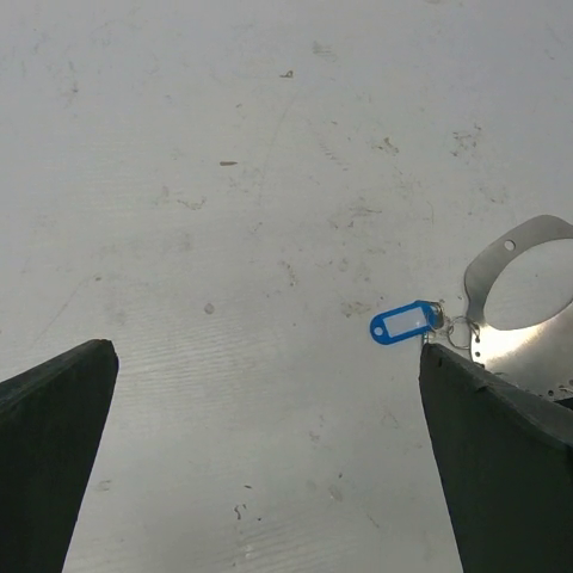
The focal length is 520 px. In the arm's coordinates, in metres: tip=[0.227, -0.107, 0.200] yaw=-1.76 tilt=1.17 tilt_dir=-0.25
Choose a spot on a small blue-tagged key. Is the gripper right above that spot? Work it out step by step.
Small blue-tagged key: at (407, 321)
Going straight down, the gripper lands at: (231, 399)
Offset right in the picture ≈ 0.121 m
Offset up in the picture ≈ 0.057 m
Picture right, in the arm's axes = (cos(yaw), sin(yaw)) = (cos(-1.76), sin(-1.76)) = (-0.188, -0.982)
Picture up, in the arm's axes = (-sin(yaw), cos(yaw)) = (0.982, -0.188)
Move = offset right · picture right + offset up · picture up = 0.121 · (-0.188, -0.982) + 0.057 · (0.982, -0.188) = (0.033, -0.130) m
Goal = tip + move = (0.227, -0.107) + (0.033, -0.130) = (0.260, -0.237) m
Length of the move = √(0.033² + (-0.130)²) = 0.134 m
Lined up (within 0.02 m)? 0.134 ≥ 0.02, so no
